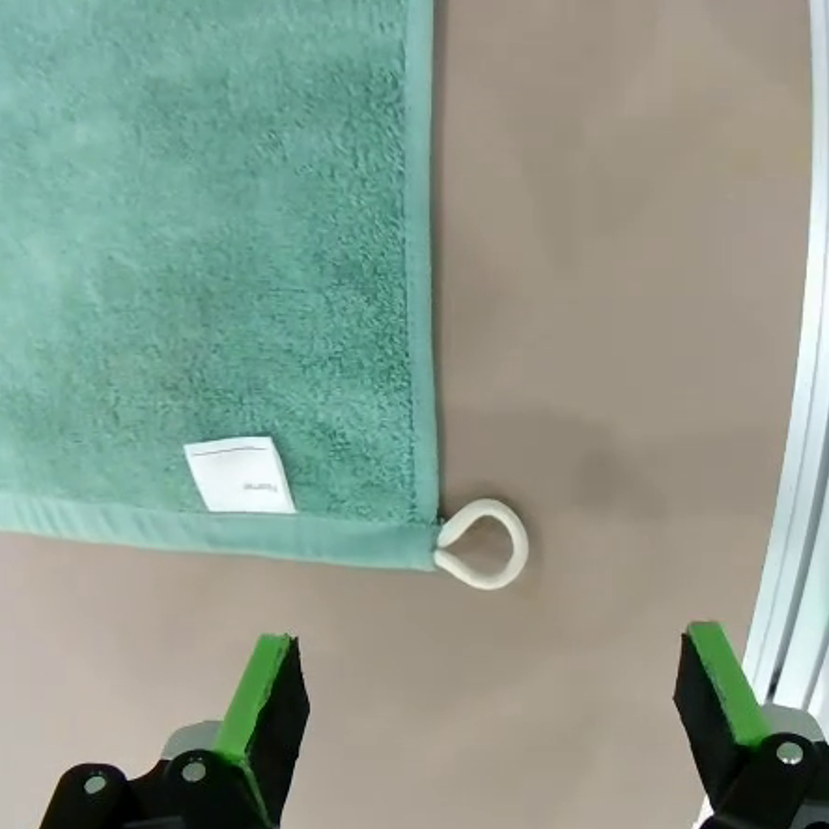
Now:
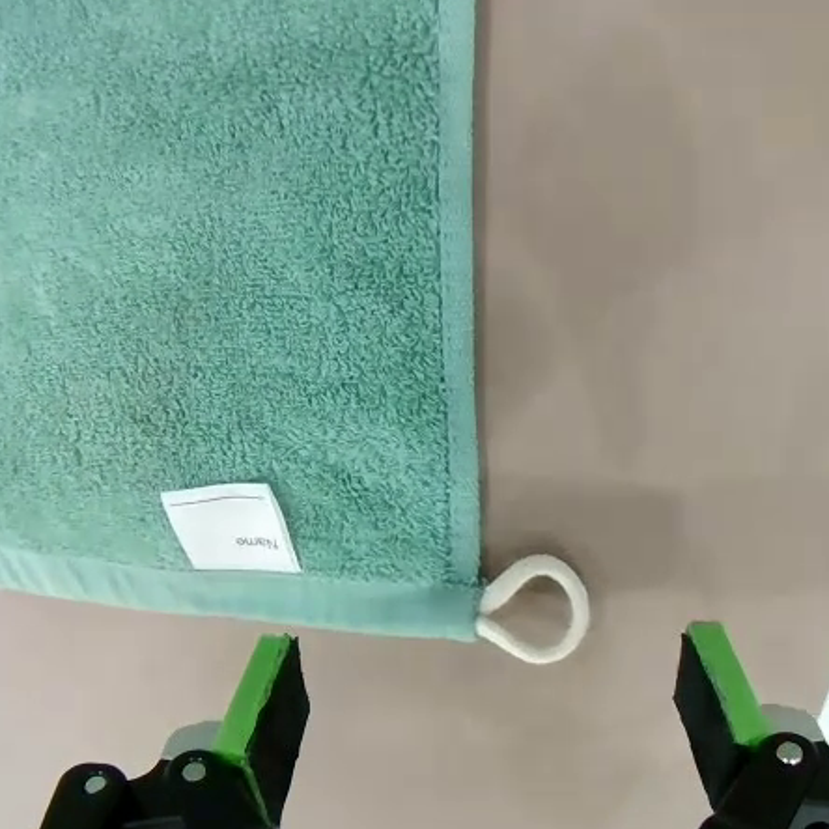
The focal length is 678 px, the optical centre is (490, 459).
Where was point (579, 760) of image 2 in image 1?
[528, 686]
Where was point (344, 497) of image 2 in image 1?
[330, 450]
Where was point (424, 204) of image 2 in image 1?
[392, 219]
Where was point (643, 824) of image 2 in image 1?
[589, 753]
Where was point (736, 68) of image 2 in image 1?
[637, 104]
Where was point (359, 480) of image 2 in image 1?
[342, 436]
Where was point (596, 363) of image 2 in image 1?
[526, 341]
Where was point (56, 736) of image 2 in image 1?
[80, 671]
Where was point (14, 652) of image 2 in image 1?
[47, 593]
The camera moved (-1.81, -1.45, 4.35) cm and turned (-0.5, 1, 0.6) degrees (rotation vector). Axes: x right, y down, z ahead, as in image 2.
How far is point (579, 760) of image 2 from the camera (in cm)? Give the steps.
Match in image 1: (528, 686)
Lens distortion: too large to triangulate
Estimated depth ≈ 20.6 cm
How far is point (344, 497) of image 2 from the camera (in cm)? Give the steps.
Match in image 1: (330, 450)
Lens distortion: small
Without the rotation = (330, 450) rotated by (0.5, -1, -0.6) degrees = (317, 446)
Disparity in y = 446 - 497 = -51 px
Pixels from centre = 446 - 459 = -13 px
Depth = (focal length · move down - pixels from centre · move ahead) / disparity = (678 · (-1.45) - (-13) · 4.35) / (-51) = (-983.1 - (-56.55)) / (-51) = -926.55 / (-51) = 18.2 cm
